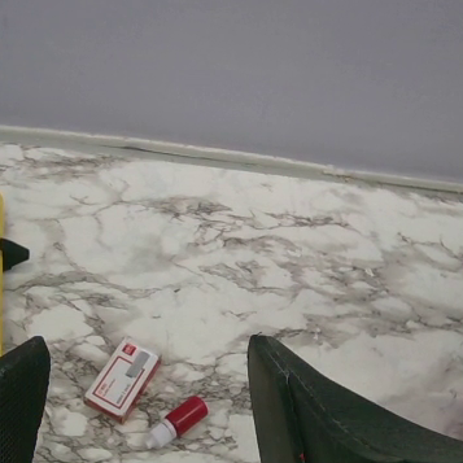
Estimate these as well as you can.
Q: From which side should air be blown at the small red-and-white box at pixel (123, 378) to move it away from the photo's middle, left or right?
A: right
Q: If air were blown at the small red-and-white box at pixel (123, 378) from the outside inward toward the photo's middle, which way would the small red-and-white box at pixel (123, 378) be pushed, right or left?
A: right
